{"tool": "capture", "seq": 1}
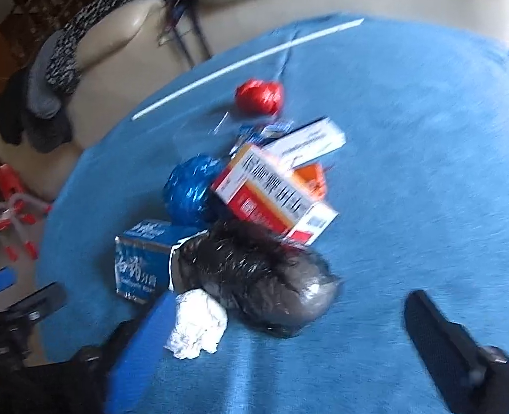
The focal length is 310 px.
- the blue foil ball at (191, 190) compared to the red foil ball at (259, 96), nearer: The blue foil ball
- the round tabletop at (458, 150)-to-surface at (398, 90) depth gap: 104 mm
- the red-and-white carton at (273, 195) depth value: 221 mm
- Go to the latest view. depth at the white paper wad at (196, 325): 203 mm
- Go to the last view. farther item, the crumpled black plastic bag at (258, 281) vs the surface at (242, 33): The surface at (242, 33)
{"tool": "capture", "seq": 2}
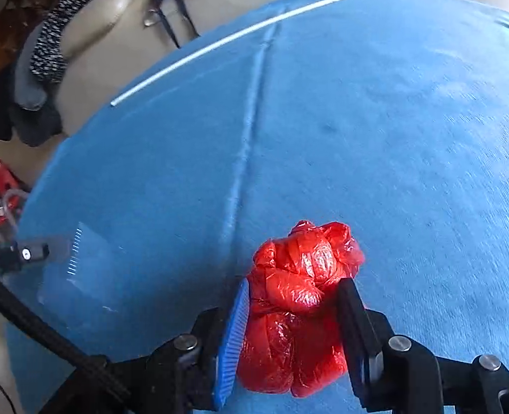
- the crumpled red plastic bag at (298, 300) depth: 117 mm
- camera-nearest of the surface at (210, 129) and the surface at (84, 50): The surface at (210, 129)
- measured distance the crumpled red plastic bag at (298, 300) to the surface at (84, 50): 1032 mm
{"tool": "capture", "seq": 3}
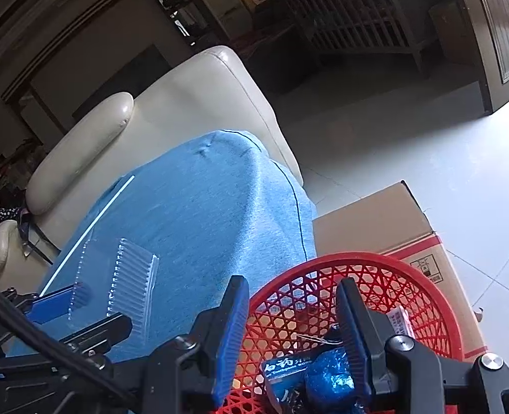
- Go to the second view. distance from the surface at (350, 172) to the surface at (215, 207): 106 mm
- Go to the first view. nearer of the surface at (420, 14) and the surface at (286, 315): The surface at (286, 315)
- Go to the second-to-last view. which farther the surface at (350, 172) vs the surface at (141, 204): The surface at (141, 204)
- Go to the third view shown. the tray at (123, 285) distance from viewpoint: 198 mm
